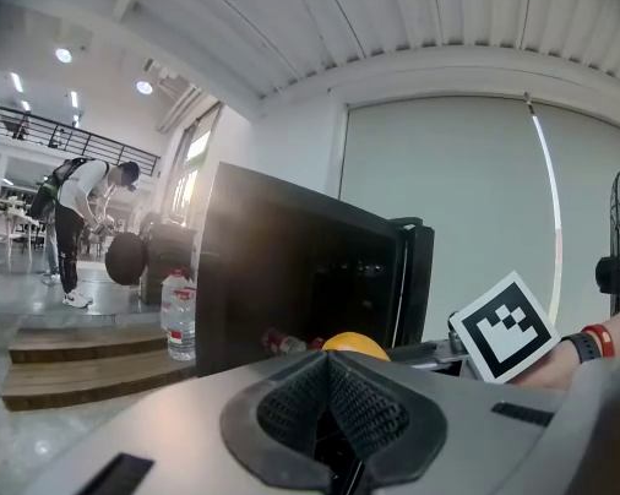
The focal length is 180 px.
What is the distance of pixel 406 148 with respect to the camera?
144.7cm

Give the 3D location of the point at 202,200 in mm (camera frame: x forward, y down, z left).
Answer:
(2801, -777, 1739)

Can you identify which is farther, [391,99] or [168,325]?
[391,99]

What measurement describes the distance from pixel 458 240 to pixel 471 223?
168 mm

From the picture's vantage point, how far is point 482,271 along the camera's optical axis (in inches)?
40.12

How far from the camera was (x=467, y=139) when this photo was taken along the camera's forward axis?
1.159 m

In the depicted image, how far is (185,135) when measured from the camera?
5.400 metres

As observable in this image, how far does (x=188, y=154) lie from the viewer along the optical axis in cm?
469.9

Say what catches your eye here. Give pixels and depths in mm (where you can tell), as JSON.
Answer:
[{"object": "fruit", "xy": [354, 346], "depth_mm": 193}, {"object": "water bottle", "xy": [179, 316]}, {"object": "person", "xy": [77, 226]}]

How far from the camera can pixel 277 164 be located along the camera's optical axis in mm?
1916

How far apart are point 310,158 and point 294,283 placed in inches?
56.94

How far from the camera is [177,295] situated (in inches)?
49.33

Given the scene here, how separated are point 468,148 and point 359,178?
100.7 centimetres

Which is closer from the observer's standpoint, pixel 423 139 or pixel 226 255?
pixel 226 255

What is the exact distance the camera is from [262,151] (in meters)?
2.103

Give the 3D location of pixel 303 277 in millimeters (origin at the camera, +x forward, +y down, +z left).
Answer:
(615, 100, 23)

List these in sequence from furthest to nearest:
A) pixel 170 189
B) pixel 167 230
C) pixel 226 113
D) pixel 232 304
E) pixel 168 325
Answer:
pixel 170 189
pixel 226 113
pixel 167 230
pixel 168 325
pixel 232 304

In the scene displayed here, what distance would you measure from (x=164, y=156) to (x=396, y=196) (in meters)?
7.237
